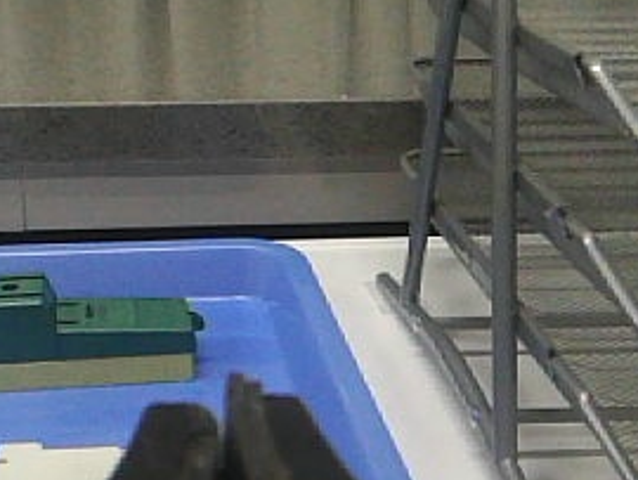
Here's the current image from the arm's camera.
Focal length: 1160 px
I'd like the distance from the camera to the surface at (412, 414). 56.3 centimetres.
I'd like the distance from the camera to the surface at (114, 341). 56.1 centimetres.
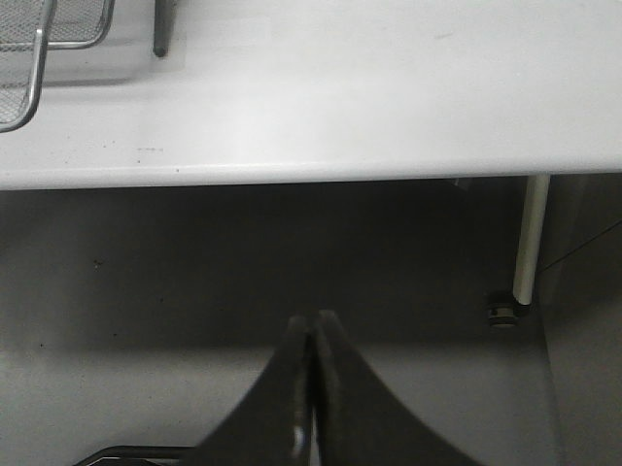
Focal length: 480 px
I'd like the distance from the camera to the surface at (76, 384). 103.1 centimetres.
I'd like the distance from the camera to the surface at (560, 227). 83.7 centimetres.
